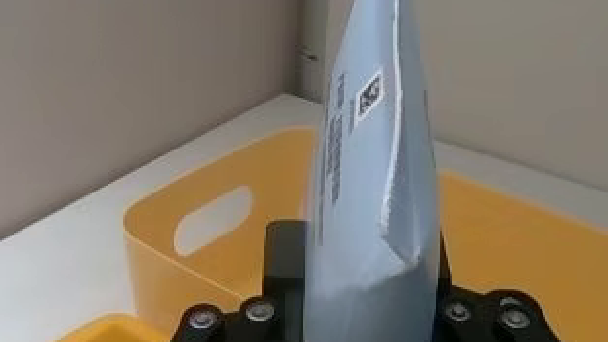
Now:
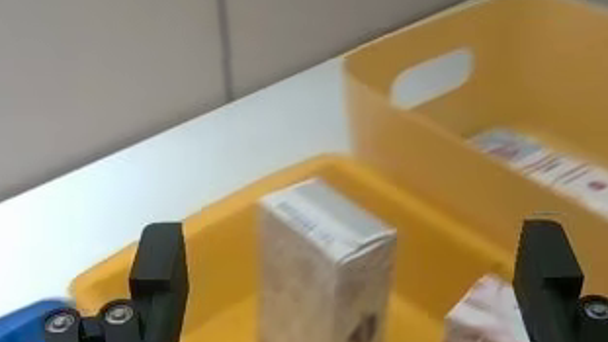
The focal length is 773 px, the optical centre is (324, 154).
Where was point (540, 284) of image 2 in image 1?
on the gripper
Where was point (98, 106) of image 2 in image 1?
out of view
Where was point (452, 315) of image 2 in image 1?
out of view
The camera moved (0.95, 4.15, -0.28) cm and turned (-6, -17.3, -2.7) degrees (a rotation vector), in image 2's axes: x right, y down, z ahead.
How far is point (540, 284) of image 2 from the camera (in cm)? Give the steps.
Same point in image 1: it moves with the camera, so can't triangulate
Depth by eye ≈ 16.2 cm
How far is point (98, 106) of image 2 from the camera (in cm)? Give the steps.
Same point in image 1: out of view, so can't triangulate
Depth by eye ≈ 58.9 cm
